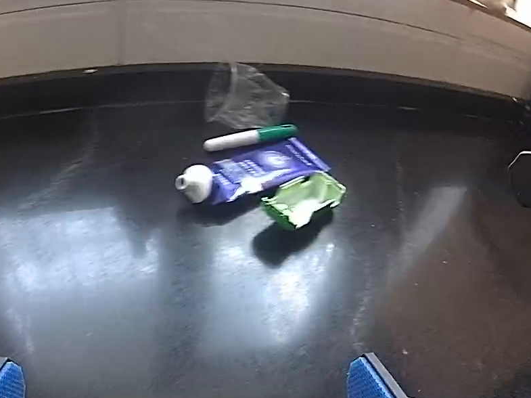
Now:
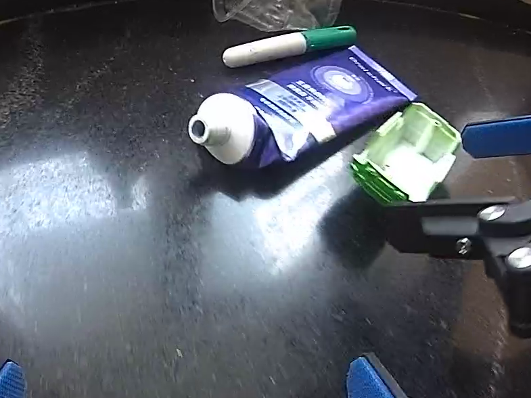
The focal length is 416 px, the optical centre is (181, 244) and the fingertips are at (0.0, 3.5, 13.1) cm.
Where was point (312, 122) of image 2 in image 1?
[248, 183]
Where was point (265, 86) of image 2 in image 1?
[226, 163]
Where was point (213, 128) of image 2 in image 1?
[189, 182]
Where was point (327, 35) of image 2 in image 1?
[274, 131]
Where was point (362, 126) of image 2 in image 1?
[278, 185]
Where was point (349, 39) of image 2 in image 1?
[290, 133]
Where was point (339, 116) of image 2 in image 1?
[268, 180]
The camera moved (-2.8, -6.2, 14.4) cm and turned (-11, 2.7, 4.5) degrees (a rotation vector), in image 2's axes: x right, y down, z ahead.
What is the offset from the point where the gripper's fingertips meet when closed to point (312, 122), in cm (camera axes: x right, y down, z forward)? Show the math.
Match in image 1: (248, 183)
Lens distortion: too large to triangulate
Estimated depth: about 17.9 cm
Right of the camera: about 6.0 cm
Down from the camera: about -5.6 cm
From the fingertips = (right, down, depth) - fingertips = (6.0, -5.6, 17.9) - (0.0, 3.5, 13.1) = (6.0, -9.1, 4.8) cm
Between the fingers? no
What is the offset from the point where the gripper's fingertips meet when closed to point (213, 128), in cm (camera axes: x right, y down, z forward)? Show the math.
Match in image 1: (189, 182)
Lens distortion: small
Without the rotation = (189, 182) rotated by (11, -2.7, -4.5) degrees = (161, 97)
Parallax in x = 161 - 213 = -52 px
Pixels from centre = 161 - 181 = -20 px
Depth = (focal length * move right - pixels from centre * move ahead) / parallax = (416 * (-2.8) - (-20) * 14.4) / (-52) = (-1164.8 - (-288)) / (-52) = -876.8 / (-52) = 16.9 cm
Right of the camera = (x - centre x) * depth / focal length = (213 - 181) * 16.9 / 416 = 1.3 cm
Down from the camera = (y - centre y) * depth / focal length = (128 - 244) * 16.9 / 416 = -4.7 cm
From the fingertips = (right, down, depth) - fingertips = (1.3, -4.7, 16.9) - (0.0, 3.5, 13.1) = (1.3, -8.2, 3.8) cm
Between the fingers? no
